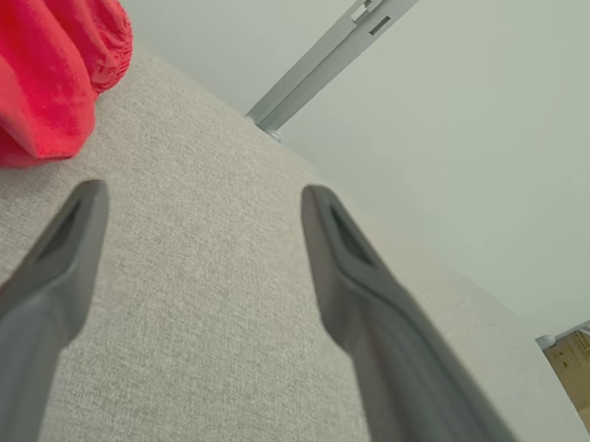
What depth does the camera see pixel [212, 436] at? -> approx. 222 mm
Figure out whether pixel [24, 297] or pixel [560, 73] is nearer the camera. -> pixel [24, 297]
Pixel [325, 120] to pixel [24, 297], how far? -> approx. 754 mm
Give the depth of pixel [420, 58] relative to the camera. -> approx. 738 mm
